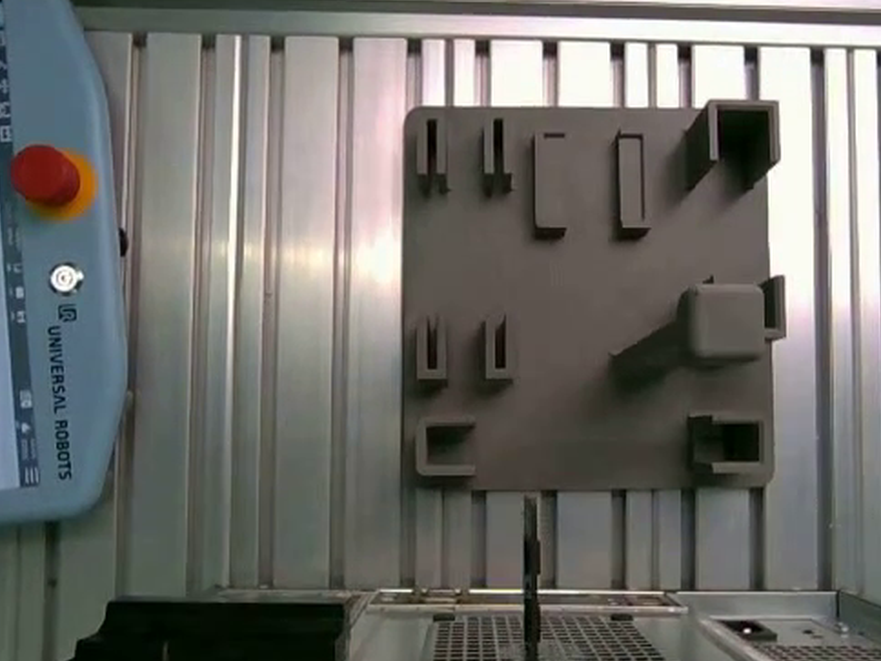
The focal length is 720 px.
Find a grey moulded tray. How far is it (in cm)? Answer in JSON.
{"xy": [594, 306], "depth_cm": 40.7}
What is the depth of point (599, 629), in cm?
31.1
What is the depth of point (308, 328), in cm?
40.7
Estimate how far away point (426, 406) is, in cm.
40.3
